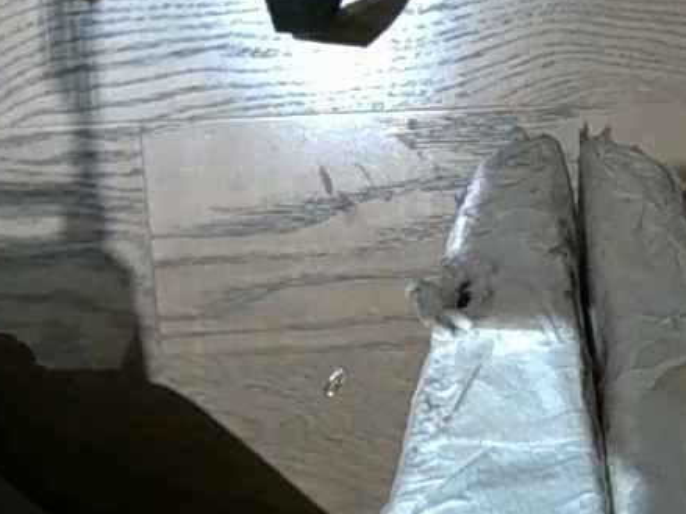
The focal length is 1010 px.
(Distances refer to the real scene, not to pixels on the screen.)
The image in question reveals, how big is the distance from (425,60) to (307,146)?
0.078m

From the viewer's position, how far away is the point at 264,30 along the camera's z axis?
1.763 feet

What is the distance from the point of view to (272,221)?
0.554m

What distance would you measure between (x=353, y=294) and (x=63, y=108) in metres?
0.184

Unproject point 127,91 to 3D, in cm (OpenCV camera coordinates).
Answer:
(-11.2, -8.8, 55.6)

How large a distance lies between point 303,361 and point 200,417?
6.8 cm

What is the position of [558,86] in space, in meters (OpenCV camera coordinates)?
(0.113, -0.088, 0.515)

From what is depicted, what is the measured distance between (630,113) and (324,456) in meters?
0.253

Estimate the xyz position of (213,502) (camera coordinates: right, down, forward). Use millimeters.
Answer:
(-70, 139, 589)

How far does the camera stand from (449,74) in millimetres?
524

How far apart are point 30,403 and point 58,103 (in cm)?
16.9

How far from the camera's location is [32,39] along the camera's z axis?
1.836 ft

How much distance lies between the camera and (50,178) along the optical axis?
1.874 feet

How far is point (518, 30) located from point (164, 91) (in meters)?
0.190

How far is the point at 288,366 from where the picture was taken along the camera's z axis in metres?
0.566

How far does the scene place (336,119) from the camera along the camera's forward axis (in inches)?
21.20

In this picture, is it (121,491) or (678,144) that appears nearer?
(678,144)

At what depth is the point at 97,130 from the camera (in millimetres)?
562

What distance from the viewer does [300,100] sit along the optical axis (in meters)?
0.540
